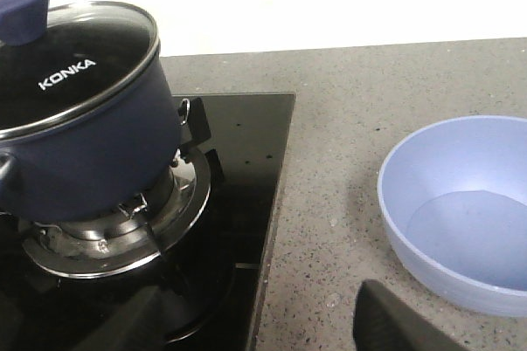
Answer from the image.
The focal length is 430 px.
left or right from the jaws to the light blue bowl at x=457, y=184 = right
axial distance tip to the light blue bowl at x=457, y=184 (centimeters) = 22.6
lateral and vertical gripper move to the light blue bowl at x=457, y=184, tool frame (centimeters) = 15.9 to the right and 4.0 down
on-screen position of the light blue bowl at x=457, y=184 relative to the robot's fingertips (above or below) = above
